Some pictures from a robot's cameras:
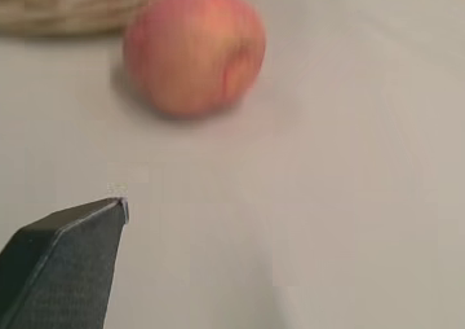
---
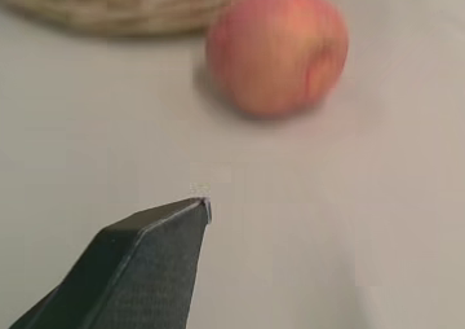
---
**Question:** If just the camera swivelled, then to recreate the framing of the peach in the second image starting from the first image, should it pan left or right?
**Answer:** left

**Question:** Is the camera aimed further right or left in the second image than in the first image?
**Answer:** left

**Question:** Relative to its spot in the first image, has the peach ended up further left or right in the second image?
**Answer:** right

